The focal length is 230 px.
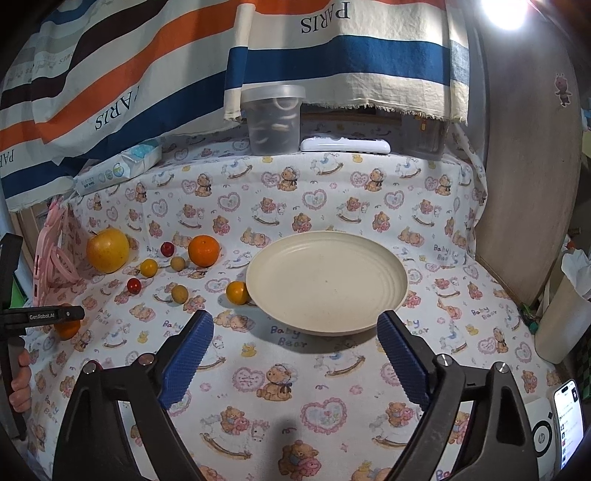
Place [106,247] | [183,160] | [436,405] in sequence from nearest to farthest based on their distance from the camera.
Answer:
[436,405]
[106,247]
[183,160]

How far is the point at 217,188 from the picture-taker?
0.33 metres

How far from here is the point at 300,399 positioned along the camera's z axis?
157 mm

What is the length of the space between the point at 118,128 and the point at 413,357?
1.678 ft

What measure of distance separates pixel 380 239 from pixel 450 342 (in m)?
0.21

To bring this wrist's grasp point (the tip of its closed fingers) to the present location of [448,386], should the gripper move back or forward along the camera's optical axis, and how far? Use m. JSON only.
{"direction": "back", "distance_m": 0.080}

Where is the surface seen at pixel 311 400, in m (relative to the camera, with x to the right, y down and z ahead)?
(0.013, 0.123, 0.157)

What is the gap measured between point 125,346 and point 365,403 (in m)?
0.26

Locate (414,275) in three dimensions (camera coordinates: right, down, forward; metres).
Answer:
(0.165, 0.035, 0.283)

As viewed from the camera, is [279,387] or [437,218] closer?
[279,387]

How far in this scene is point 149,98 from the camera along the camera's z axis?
10.14 inches

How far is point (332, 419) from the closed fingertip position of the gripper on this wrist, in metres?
0.10

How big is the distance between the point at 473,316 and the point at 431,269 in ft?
0.36

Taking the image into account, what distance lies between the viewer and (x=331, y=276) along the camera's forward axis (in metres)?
0.29

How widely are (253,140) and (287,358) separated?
0.30 metres

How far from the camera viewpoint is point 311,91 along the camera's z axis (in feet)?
1.03

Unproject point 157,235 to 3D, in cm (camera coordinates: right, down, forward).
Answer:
(-25.5, -2.5, 36.1)

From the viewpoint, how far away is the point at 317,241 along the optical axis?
0.35m

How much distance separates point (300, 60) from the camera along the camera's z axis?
0.29 meters

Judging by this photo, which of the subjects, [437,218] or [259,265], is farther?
[437,218]

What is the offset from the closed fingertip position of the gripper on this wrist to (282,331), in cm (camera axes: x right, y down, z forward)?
(-1.5, 4.7, 9.2)

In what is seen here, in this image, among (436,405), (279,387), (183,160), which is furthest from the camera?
(183,160)

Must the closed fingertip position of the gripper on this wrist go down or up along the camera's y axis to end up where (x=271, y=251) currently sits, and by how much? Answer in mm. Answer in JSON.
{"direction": "up", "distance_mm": 34}

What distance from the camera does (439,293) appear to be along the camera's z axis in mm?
266

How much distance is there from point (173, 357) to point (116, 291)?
1.021ft

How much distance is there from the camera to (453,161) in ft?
1.03

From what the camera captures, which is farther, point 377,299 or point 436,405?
point 377,299
